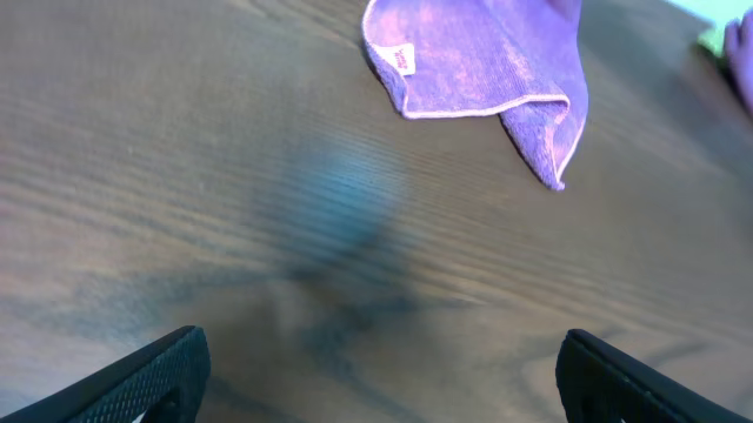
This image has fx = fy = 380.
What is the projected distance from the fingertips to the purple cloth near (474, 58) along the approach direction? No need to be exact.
0.28 m
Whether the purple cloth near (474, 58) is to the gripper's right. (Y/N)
Y
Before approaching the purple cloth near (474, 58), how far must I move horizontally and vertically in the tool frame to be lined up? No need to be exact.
right 0.08 m / up 0.05 m
